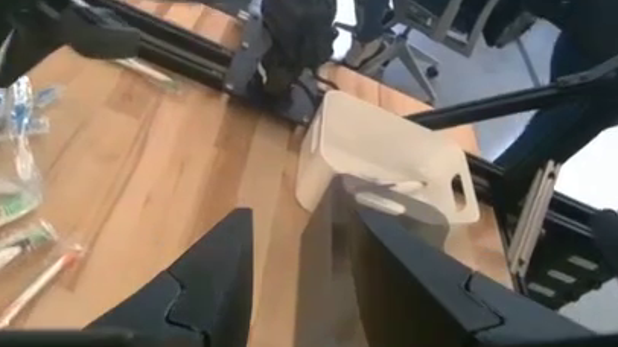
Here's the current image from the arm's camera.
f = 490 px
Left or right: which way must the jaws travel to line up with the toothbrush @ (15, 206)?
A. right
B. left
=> B. left
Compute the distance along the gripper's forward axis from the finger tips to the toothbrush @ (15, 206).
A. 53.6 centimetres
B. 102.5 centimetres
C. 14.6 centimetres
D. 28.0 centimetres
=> D. 28.0 centimetres
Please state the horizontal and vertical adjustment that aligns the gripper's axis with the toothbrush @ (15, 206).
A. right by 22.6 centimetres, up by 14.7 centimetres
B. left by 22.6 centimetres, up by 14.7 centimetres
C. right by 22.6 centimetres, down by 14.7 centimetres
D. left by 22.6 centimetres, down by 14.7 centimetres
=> D. left by 22.6 centimetres, down by 14.7 centimetres
